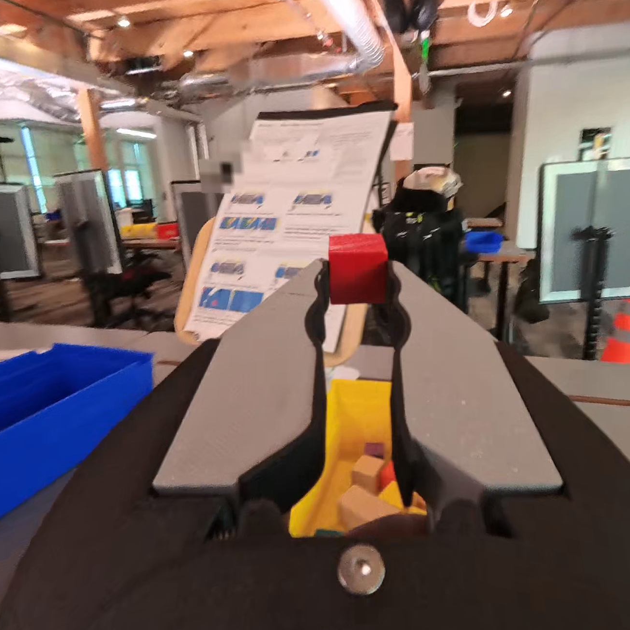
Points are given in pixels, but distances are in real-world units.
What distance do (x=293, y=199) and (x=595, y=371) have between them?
0.641m

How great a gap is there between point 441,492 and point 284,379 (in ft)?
0.124

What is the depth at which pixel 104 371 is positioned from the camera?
700 mm

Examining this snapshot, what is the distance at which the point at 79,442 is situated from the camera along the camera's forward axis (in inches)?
21.90

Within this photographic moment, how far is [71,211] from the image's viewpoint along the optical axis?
132.4cm

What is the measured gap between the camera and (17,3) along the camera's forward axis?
4.312m

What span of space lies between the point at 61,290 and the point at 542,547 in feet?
20.421

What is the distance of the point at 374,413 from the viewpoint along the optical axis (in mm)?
503

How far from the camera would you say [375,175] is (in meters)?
0.616

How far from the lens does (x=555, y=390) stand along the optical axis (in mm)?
76

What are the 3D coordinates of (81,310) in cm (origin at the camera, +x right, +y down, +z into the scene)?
(-236.7, -6.0, 436.9)

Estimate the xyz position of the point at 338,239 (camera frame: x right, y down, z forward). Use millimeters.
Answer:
(10, -28, 142)

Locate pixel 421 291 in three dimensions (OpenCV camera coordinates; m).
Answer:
(0.032, -0.007, 0.111)

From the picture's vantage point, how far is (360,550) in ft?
0.173

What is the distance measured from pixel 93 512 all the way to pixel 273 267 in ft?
1.933

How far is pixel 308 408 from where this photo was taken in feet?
0.255
